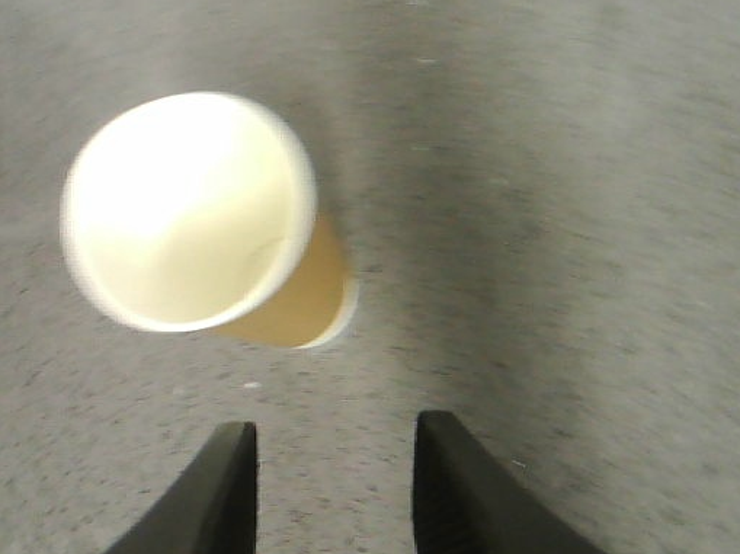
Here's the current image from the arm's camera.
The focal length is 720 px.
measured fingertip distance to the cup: 16.5 cm
